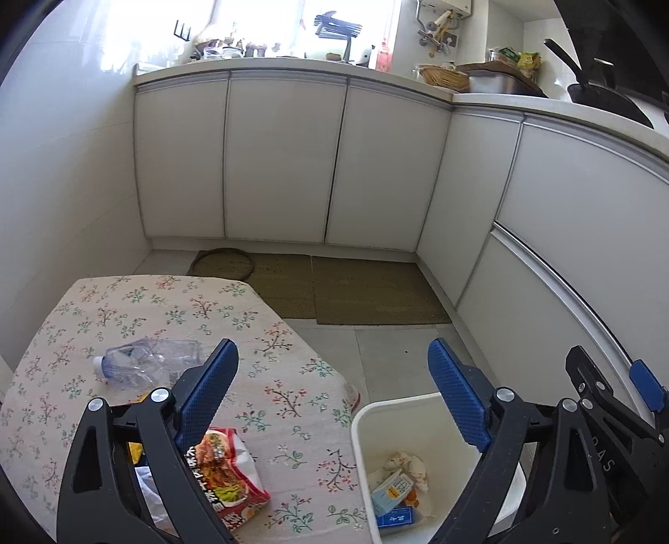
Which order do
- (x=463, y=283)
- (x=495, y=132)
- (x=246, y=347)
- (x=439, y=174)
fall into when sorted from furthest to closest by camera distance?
(x=439, y=174) → (x=463, y=283) → (x=495, y=132) → (x=246, y=347)

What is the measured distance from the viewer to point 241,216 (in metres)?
0.91

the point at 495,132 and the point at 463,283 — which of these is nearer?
the point at 495,132

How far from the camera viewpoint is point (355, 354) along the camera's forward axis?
27.38 inches

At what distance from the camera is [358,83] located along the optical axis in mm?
682

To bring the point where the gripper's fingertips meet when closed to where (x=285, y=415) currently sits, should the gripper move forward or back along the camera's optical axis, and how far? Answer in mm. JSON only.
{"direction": "forward", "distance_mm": 145}

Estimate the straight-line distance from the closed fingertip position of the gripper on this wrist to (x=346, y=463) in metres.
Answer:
0.20

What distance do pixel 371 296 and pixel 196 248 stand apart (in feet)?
2.45

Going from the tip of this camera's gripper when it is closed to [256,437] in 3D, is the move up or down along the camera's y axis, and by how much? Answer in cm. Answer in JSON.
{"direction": "down", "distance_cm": 15.3}

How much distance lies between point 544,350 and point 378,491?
0.44 m

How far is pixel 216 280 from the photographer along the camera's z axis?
0.46 meters

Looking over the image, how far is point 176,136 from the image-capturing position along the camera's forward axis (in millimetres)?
693

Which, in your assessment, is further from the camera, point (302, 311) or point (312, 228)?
point (312, 228)

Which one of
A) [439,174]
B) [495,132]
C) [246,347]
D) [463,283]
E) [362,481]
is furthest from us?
[439,174]

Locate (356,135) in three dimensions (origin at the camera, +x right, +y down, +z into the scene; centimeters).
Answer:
(7.6, -47.0, 79.1)

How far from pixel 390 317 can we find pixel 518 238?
480 millimetres

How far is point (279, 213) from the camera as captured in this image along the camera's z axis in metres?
0.93

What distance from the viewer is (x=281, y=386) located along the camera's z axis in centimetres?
31.1

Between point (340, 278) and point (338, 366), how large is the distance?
15.85 inches

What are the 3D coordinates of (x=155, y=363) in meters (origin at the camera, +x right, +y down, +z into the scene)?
(-0.232, 0.116, 0.262)

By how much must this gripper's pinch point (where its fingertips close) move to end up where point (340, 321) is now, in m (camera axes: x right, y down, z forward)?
(0.020, 0.112, 0.666)

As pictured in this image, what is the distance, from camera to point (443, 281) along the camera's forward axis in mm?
856

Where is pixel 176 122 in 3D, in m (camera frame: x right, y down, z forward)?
(-0.555, -0.530, 0.665)

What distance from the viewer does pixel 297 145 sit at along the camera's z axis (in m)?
0.79

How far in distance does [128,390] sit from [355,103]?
3.080 feet

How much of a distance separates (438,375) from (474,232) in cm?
72.0
